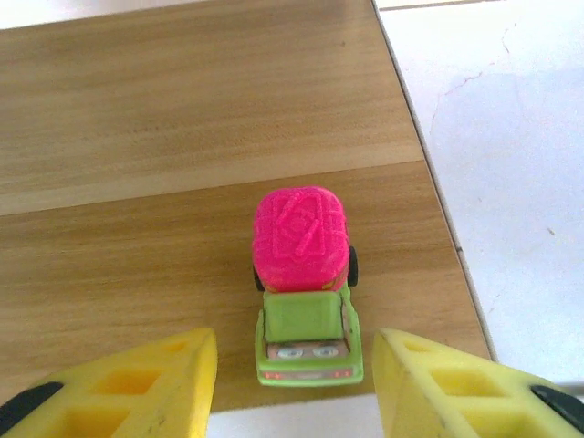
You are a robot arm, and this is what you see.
Measured in 3D, the distance from the spot at pixel [41, 125] to the toy car @ [307, 293] is 5.9 inches.
The toy car @ [307, 293] lies at roughly 3.6 inches from the camera.
The spot at pixel [315, 25] lies at a distance from the spot at pixel [203, 119] of about 3.0 inches.
The spot at pixel [203, 119] sits 6.2 inches from the camera.
